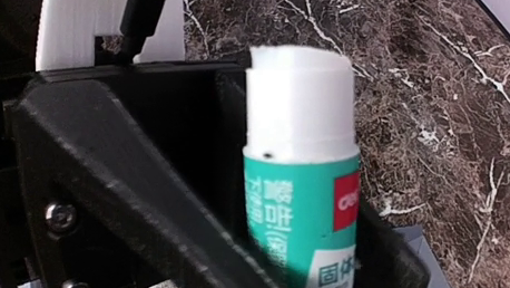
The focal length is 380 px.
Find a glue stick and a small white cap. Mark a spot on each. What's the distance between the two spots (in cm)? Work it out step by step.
Glue stick: pixel (301, 151), depth ≈ 6.0 cm
Small white cap: pixel (301, 86), depth ≈ 6.0 cm
Difference across the image ≈ 1.0 cm
Depth difference = 6.0 − 6.0 = 0.0 cm
Distance = √(difference across the image² + depth difference²) = √(1.0² + 0.0²) = 1.0 cm
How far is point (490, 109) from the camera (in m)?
0.505
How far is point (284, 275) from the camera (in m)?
0.065
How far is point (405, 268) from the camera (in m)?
0.078
